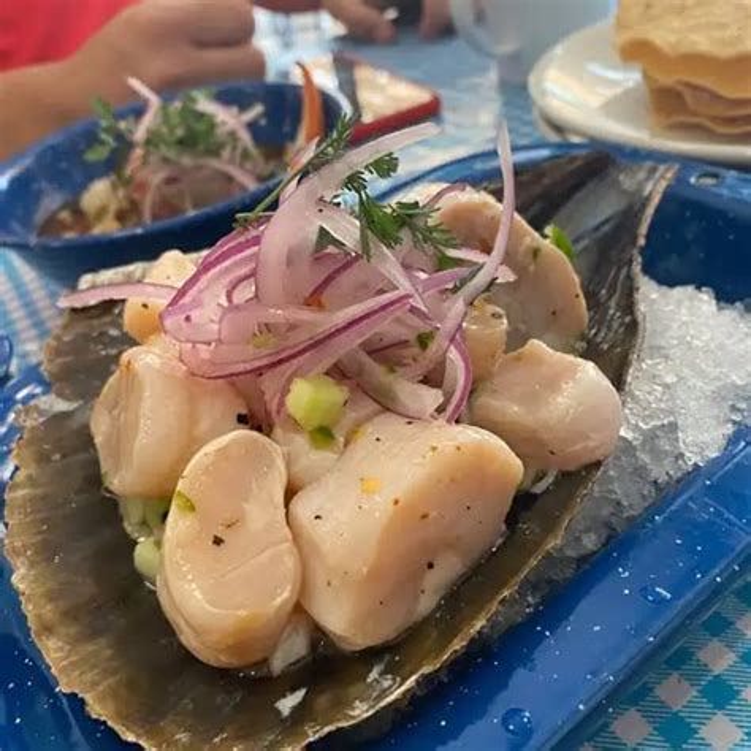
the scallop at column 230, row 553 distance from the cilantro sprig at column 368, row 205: 7 centimeters
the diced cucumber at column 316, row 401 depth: 32 centimeters
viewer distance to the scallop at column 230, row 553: 31 centimeters
